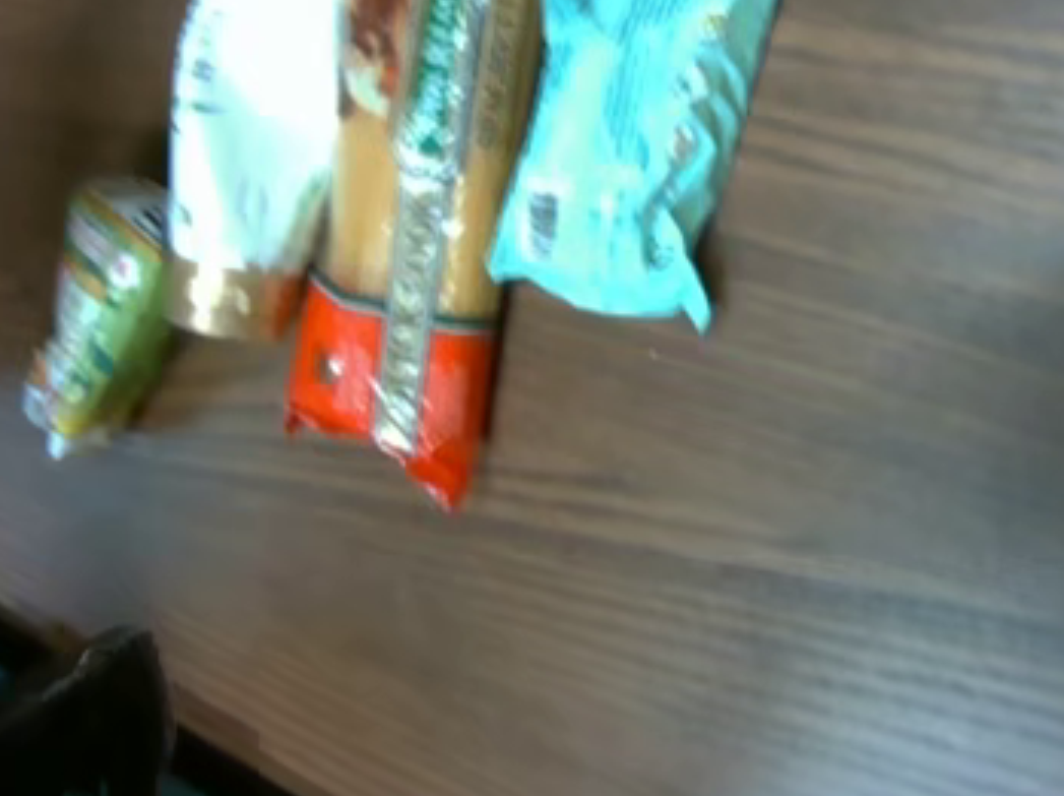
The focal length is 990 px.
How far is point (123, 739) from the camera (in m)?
0.088
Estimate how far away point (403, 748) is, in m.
0.426
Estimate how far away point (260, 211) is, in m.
0.370
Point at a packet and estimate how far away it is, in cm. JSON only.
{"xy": [96, 364], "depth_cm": 42.8}
